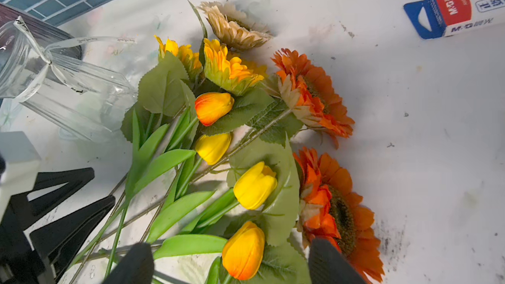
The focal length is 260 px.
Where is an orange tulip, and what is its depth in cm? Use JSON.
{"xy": [213, 104], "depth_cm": 28.5}
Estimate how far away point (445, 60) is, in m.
0.25
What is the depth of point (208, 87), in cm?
33.2
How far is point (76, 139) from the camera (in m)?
0.47
